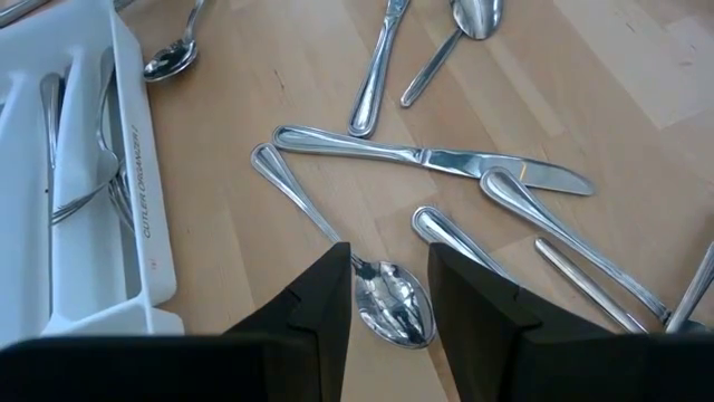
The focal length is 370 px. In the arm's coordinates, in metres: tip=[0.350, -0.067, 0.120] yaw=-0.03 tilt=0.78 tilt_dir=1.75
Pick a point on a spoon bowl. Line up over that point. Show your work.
Spoon bowl: at (389, 304)
Going straight down, the gripper lands at: (410, 307)
Gap right in the picture ≈ -0.011 m
Gap up in the picture ≈ 0.002 m
Picture right, in the arm's axes = (cos(yaw), sin(yaw)) = (cos(-0.03), sin(-0.03)) = (1.000, -0.030)
Picture up, in the arm's axes = (-sin(yaw), cos(yaw)) = (0.030, 1.000)
Move = gap right · picture right + gap up · picture up = -0.011 · (1.000, -0.030) + 0.002 · (0.030, 1.000) = (-0.011, 0.002) m
Target = tip + move = (0.350, -0.067) + (-0.011, 0.002) = (0.339, -0.065) m
Distance to move = √((-0.011)² + 0.002²) = 0.011 m
Lined up to begin with (within 0.02 m)? 0.011 < 0.02, so yes
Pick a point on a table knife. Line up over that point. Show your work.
Table knife: at (434, 159)
Going straight down, the gripper lands at: (410, 307)
Gap right in the picture ≈ 0.021 m
Gap up in the picture ≈ 0.098 m
Picture right, in the arm's axes = (cos(yaw), sin(yaw)) = (cos(-0.03), sin(-0.03)) = (1.000, -0.030)
Picture up, in the arm's axes = (-sin(yaw), cos(yaw)) = (0.030, 1.000)
Move = gap right · picture right + gap up · picture up = 0.021 · (1.000, -0.030) + 0.098 · (0.030, 1.000) = (0.024, 0.097) m
Target = tip + move = (0.350, -0.067) + (0.024, 0.097) = (0.374, 0.030) m
Distance to move = √(0.024² + 0.097²) = 0.100 m
Lined up to begin with (within 0.02 m)? 0.100 ≥ 0.02, so no
